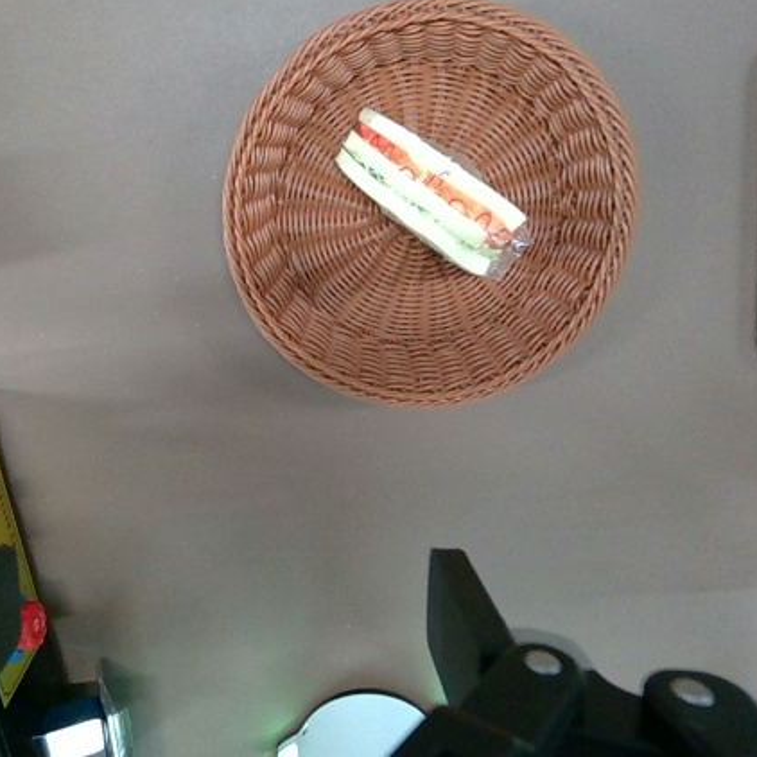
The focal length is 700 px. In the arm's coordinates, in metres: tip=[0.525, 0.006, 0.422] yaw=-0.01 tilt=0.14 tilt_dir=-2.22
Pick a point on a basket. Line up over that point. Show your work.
Basket: at (295, 273)
Where the gripper would land: (304, 261)
Offset right in the image ≈ -0.007 m
Offset up in the image ≈ -0.009 m
Image right, in the arm's axes = (cos(yaw), sin(yaw)) = (cos(-0.01), sin(-0.01)) = (1.000, -0.010)
Image up, in the arm's axes = (-sin(yaw), cos(yaw)) = (0.010, 1.000)
Move = offset right * image right + offset up * image up = -0.007 * (1.000, -0.010) + (-0.009) * (0.010, 1.000) = (-0.007, -0.009) m
Target = tip + move = (0.525, 0.006) + (-0.007, -0.009) = (0.518, -0.003) m
Distance to move = sqrt((-0.007)^2 + (-0.009)^2) = 0.011 m
Lined up before the move (within 0.02 m)? 0.011 < 0.02, so yes
